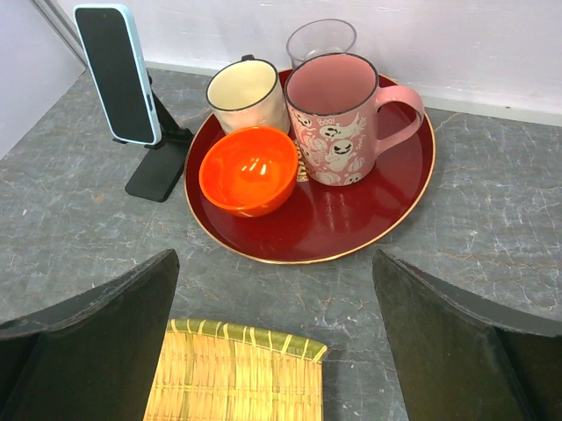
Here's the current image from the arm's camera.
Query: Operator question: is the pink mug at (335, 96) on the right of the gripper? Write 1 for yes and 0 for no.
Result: 1
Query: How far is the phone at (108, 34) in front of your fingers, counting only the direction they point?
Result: about 29.0cm
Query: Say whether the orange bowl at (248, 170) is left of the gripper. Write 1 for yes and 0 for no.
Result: 1
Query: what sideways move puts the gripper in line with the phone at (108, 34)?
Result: left by 17.4cm
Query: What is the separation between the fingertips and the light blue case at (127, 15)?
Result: about 32.1cm
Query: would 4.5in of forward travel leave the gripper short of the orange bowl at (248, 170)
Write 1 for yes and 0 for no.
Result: 1
